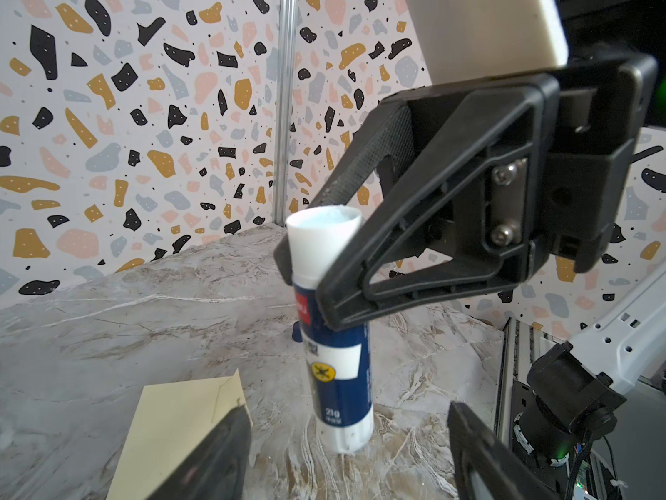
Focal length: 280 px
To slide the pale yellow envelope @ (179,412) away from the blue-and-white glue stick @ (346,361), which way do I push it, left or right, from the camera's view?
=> left
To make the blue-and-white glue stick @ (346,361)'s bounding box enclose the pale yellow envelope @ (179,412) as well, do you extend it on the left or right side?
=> left
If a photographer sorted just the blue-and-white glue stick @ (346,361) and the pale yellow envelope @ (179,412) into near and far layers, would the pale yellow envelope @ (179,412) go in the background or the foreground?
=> the background
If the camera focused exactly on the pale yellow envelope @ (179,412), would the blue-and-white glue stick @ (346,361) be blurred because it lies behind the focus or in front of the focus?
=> in front of the focus
